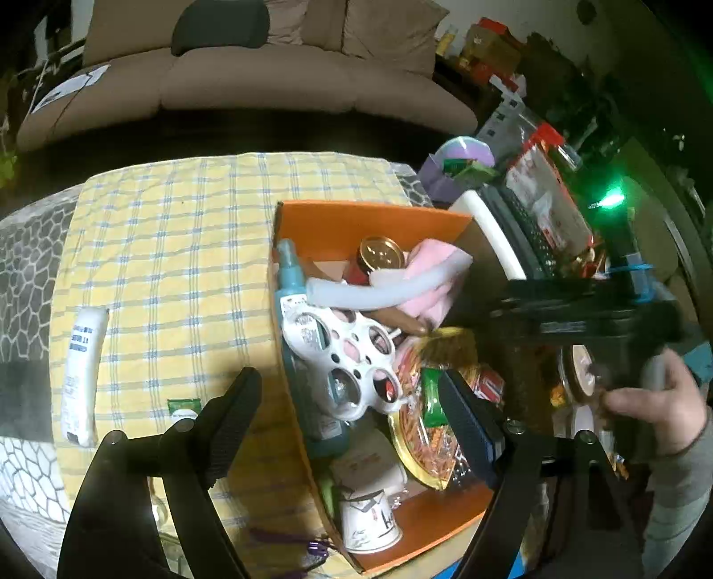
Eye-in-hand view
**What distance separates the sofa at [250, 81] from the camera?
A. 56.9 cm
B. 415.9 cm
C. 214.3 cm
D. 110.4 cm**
A. 56.9 cm

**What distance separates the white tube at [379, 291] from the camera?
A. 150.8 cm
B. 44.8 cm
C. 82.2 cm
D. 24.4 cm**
D. 24.4 cm

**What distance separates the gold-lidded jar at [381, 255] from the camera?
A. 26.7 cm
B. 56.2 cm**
A. 26.7 cm

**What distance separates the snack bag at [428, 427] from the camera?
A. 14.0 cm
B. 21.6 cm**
B. 21.6 cm

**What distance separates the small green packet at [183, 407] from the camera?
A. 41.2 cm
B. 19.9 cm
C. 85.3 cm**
B. 19.9 cm

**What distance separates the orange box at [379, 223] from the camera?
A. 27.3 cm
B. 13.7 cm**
A. 27.3 cm

